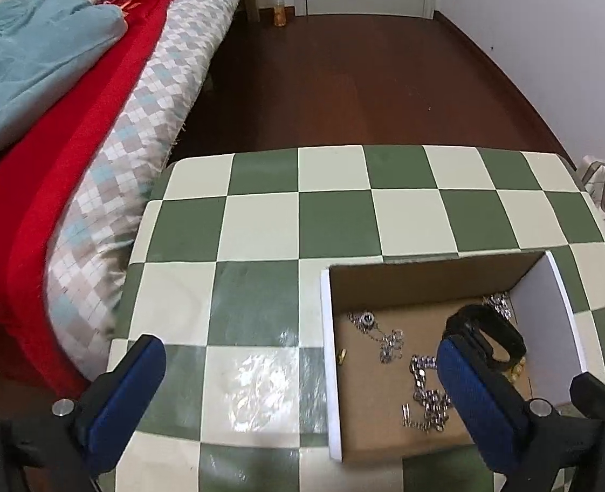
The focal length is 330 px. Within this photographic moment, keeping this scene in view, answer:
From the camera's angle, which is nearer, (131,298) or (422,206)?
(131,298)

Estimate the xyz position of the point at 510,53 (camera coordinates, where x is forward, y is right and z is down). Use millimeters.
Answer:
(1100, 955, -874)

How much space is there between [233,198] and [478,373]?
0.301m

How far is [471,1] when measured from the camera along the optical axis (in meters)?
1.260

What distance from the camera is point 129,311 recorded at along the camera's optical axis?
0.275 metres

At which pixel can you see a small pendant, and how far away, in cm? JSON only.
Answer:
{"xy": [367, 320], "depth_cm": 25.9}

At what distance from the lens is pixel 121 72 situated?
1.540 feet

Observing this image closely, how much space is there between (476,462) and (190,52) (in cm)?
79.8

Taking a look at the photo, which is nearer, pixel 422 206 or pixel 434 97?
pixel 422 206

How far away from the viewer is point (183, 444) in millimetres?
211

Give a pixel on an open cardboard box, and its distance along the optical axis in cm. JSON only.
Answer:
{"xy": [330, 360], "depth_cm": 17.8}

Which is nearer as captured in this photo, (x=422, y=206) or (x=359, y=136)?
(x=422, y=206)

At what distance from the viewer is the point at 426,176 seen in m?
0.344

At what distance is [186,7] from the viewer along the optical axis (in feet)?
2.328

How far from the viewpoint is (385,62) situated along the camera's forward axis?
1.364 metres

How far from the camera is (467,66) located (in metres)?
1.369

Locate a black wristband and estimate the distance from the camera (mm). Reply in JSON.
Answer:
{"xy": [494, 333], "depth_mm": 237}

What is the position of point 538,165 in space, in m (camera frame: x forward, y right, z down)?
(0.353, 0.318, -0.107)

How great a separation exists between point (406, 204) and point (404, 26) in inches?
76.82

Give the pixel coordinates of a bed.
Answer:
(27, 101)

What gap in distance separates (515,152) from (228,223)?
37.8cm

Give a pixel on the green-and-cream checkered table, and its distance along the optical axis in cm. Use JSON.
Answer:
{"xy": [254, 220], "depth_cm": 32.4}
